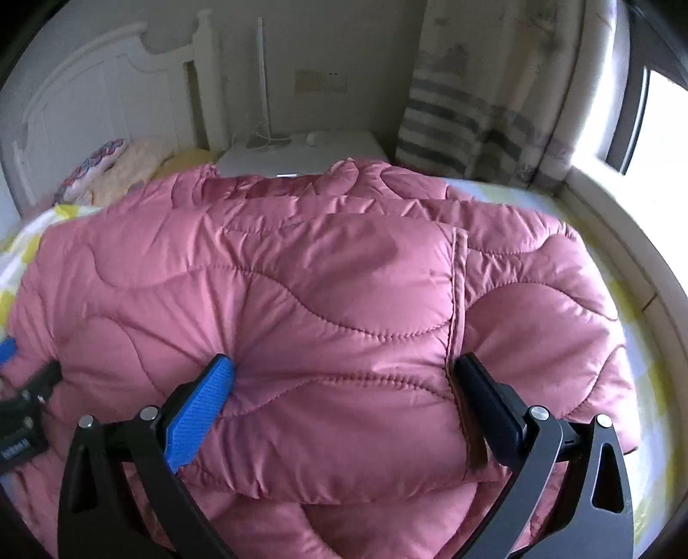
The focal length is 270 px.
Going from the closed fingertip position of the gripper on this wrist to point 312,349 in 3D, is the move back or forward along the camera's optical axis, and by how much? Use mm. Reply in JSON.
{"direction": "back", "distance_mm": 25}

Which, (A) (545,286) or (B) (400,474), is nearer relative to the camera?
(B) (400,474)

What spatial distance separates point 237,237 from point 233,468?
116mm

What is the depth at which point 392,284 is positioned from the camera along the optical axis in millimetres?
114

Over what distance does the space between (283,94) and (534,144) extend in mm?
844

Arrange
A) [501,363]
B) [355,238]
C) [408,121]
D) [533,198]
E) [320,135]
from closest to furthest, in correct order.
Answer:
[501,363]
[355,238]
[533,198]
[408,121]
[320,135]

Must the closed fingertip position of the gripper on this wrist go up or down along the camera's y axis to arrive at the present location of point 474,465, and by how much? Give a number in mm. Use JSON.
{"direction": "down", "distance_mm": 31}

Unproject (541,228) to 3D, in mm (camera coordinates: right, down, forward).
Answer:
(131, -38, 143)

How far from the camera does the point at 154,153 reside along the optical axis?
0.722m

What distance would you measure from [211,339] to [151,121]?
1.133 metres

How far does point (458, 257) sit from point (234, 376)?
0.394 feet

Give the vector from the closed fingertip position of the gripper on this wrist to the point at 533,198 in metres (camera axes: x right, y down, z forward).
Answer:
(0.266, -0.159, 0.172)

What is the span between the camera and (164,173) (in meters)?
0.717

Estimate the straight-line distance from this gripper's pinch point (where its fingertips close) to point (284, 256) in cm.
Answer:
6.0

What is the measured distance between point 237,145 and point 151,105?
0.438 metres

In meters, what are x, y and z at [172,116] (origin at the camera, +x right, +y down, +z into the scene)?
(-0.674, -0.648, 0.714)

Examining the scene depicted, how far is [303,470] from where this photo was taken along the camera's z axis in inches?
3.06

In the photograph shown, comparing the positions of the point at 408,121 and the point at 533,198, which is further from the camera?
the point at 408,121

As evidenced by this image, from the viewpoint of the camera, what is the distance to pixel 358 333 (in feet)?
0.346

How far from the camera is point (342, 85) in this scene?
0.764m

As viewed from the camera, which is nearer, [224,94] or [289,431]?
[289,431]

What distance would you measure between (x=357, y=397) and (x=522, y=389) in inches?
2.77

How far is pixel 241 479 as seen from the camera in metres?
0.076

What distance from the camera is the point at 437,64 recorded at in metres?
0.489

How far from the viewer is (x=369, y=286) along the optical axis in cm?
11.4

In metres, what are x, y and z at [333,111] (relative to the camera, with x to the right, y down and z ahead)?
(-0.051, -0.638, 0.837)

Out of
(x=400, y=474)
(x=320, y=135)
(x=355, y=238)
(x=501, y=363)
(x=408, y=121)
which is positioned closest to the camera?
(x=400, y=474)
